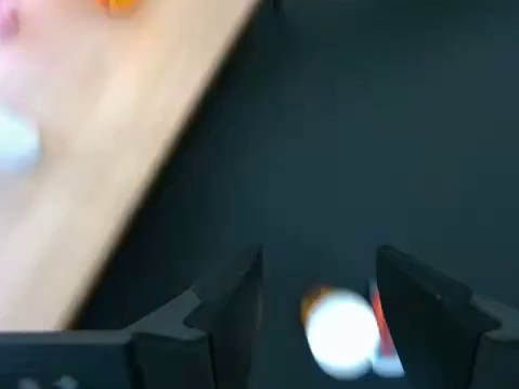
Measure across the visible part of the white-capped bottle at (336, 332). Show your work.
True size ≈ 4.5 cm
Edges: (307, 341), (376, 322)
Size in the image = √((376 − 307)² + (341 − 322)²) = 72 px
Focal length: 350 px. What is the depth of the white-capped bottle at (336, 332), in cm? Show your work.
Distance from the camera = focal length × true size / size in the image = 350 × 4.5 / 72 = 21.9 cm
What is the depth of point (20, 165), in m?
0.226
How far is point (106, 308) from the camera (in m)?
0.264
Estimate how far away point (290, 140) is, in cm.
29.5
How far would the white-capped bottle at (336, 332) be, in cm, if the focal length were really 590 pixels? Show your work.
Distance from the camera = focal length × true size / size in the image = 590 × 4.5 / 72 = 36.9 cm
